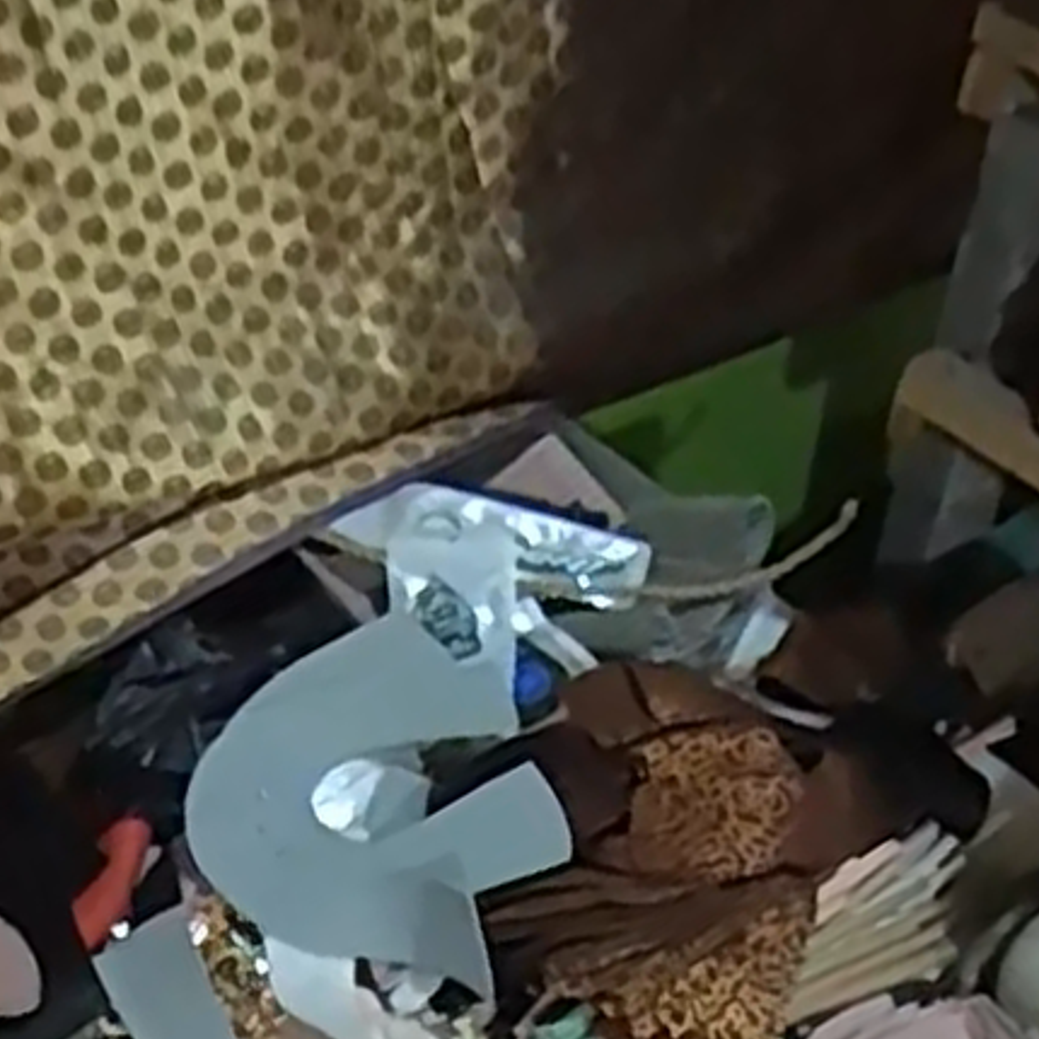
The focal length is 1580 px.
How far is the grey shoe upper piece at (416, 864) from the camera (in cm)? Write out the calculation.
Edge pixels: (250, 699), (554, 870)
Actual span ≈ 17.0 cm
Apparent span = sqrt((554 - 250)^2 + (870 - 699)^2) = 349 px
Distance = focal length * actual span / apparent span = 1580 * 17.0 / 349 = 77.0 cm
